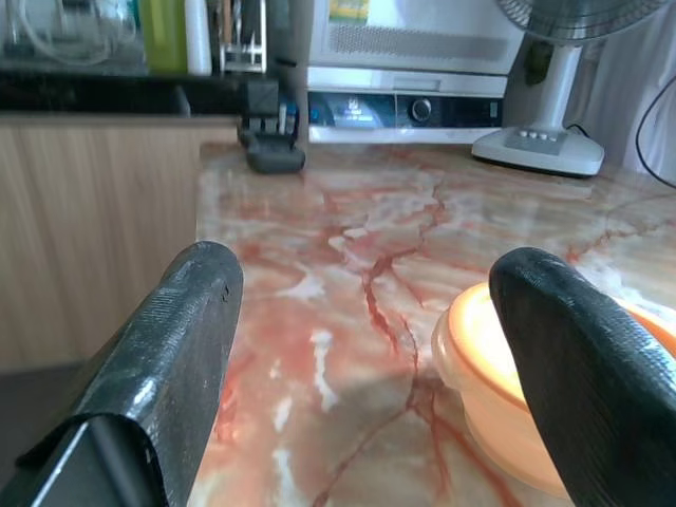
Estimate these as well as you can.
The camera sees the spot at pixel (292, 397) at a depth of 23 centimetres.
Of the spot at pixel (469, 99) and the container at pixel (475, 337), the one farther from the camera is the spot at pixel (469, 99).
From the camera's viewpoint, the farther of the spot at pixel (393, 371) and the spot at pixel (378, 175) is the spot at pixel (378, 175).
Looking at the spot at pixel (522, 139) and the spot at pixel (120, 240), what sits nearer the lens is the spot at pixel (522, 139).
Seen from the camera, the spot at pixel (148, 243) lies at a depth of 100 centimetres.
Going straight from the container at pixel (475, 337) to the spot at pixel (148, 243) covers 95 centimetres.
The spot at pixel (393, 371) lies at a distance from the spot at pixel (469, 99) of about 94 centimetres.
Straight-line distance, the spot at pixel (292, 397) to the spot at pixel (120, 240): 89 centimetres.
